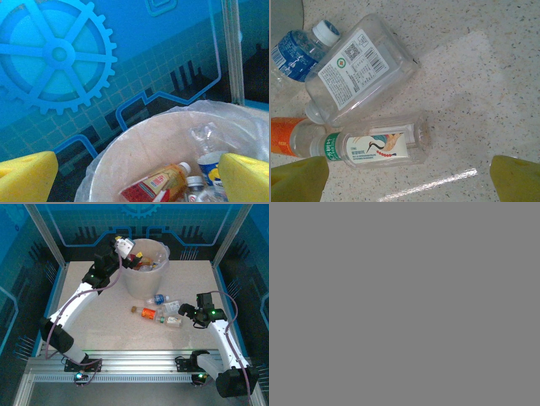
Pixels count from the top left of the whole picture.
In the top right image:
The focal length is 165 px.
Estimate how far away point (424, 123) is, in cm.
21.9
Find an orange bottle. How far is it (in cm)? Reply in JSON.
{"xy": [283, 137], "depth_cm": 22.1}
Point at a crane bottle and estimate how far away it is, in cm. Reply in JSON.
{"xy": [380, 145], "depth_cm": 18.0}
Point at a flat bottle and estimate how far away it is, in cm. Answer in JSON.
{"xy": [359, 69], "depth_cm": 19.6}
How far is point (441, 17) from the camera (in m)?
0.21
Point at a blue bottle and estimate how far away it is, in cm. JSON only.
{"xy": [300, 48], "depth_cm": 21.2}
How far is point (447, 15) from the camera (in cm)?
21.3
